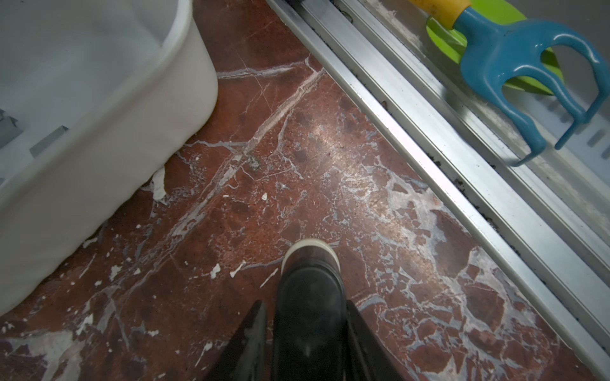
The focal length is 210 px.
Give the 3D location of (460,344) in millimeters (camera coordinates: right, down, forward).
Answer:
(93, 86, 127)

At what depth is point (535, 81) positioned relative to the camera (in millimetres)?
136

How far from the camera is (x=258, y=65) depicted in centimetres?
17.6

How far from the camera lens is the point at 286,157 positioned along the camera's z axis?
6.17 inches

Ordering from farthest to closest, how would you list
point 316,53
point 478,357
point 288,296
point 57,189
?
point 316,53
point 478,357
point 57,189
point 288,296

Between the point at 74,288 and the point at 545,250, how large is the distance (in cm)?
30.7

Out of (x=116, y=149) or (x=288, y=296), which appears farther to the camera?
(x=116, y=149)

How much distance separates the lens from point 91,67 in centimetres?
17.5

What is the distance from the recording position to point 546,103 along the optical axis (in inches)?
6.19

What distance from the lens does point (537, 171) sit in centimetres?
14.7

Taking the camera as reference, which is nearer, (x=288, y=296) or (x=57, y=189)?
(x=288, y=296)

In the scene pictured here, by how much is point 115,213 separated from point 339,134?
168 mm

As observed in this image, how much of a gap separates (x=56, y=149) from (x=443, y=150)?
21.4 cm

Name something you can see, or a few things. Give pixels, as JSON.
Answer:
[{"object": "half-hidden stapler", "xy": [311, 264]}]

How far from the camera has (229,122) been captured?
164mm

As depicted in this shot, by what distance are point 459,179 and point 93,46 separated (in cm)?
30.7

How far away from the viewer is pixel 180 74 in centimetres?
11.6

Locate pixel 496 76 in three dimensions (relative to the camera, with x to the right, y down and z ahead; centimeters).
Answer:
(12.3, -6.7, 13.6)
